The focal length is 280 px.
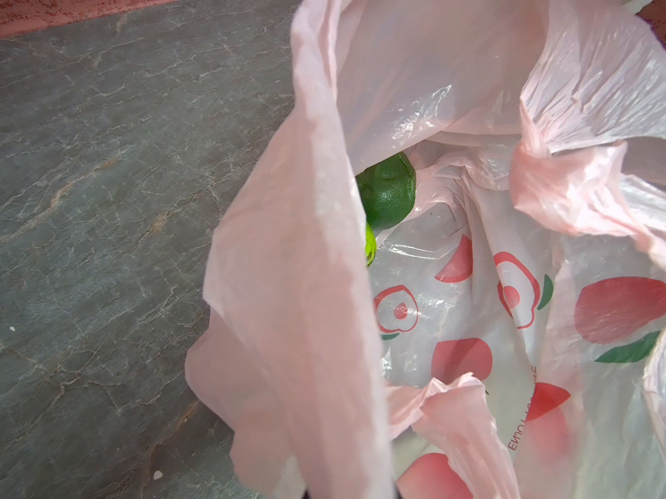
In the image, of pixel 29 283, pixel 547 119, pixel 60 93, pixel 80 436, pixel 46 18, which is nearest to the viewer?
pixel 547 119

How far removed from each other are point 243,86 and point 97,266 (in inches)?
10.48

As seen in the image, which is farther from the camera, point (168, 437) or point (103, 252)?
point (103, 252)

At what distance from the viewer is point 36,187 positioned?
324mm

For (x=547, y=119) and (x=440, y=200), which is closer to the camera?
(x=547, y=119)

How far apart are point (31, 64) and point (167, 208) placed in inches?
11.41

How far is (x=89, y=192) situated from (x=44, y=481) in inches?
9.74

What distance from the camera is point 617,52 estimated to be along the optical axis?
10.6 cm

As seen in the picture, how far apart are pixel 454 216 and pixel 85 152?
43.2 centimetres

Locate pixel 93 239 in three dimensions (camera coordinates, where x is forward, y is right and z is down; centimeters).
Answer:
(30.4, -24.4, -1.0)

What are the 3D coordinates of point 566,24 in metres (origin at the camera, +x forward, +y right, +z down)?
(0.110, 0.098, -0.088)

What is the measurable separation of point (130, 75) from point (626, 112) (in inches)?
19.94

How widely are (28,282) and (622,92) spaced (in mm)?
454

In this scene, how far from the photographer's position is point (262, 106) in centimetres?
37.7

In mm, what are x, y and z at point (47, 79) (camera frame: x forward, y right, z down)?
(381, -363, -203)

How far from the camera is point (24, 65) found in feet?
1.28

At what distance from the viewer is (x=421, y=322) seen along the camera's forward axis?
0.28 meters

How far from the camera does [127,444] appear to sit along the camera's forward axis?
0.24 metres

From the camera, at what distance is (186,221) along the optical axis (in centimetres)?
31.4

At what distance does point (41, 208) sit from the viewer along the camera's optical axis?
31.5 centimetres

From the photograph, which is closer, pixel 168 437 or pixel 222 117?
pixel 168 437

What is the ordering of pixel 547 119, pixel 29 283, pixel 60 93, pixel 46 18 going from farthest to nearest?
pixel 46 18
pixel 60 93
pixel 29 283
pixel 547 119

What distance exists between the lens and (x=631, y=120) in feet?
0.35
